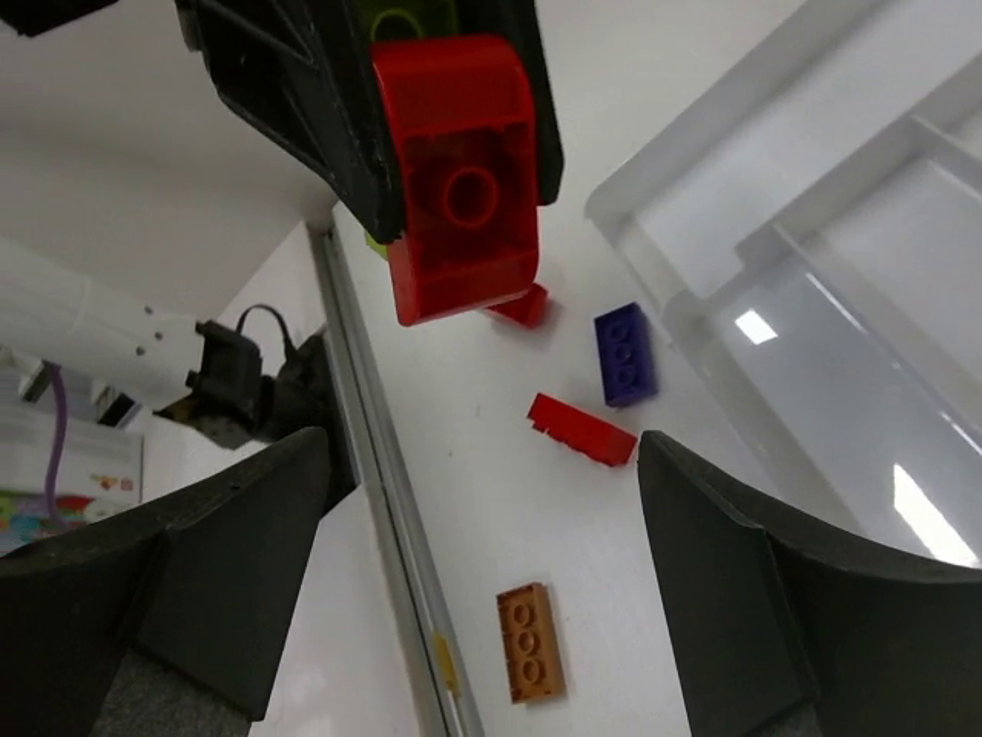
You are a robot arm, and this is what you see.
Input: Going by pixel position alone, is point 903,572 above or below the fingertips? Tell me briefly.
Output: Point 903,572 appears below the fingertips in the image.
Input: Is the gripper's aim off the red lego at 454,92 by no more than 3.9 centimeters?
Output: No
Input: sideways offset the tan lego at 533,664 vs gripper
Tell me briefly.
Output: 2.3 centimeters right, more or less.
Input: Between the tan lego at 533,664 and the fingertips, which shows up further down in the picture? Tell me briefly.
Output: In the picture, the tan lego at 533,664 appears further down.
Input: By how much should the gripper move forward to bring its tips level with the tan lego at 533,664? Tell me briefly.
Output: 1.3 centimeters or so.
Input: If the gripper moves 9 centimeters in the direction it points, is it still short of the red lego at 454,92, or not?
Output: No
